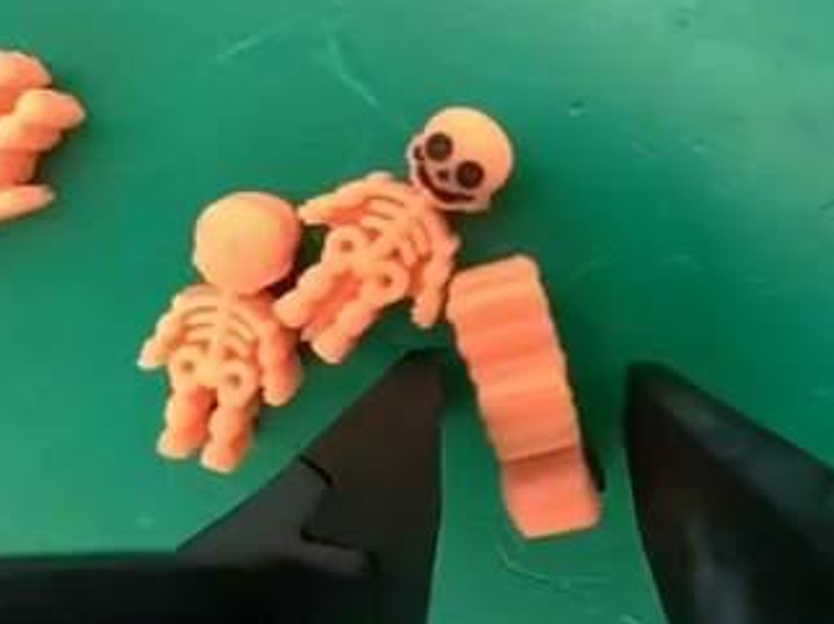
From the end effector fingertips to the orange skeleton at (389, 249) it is 0.031 meters.
